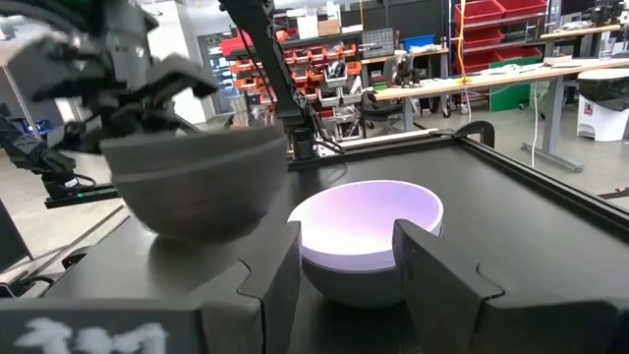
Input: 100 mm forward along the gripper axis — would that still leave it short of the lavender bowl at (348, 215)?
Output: yes
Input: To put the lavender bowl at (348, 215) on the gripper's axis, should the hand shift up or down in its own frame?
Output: down
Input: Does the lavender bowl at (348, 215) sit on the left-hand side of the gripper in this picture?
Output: no
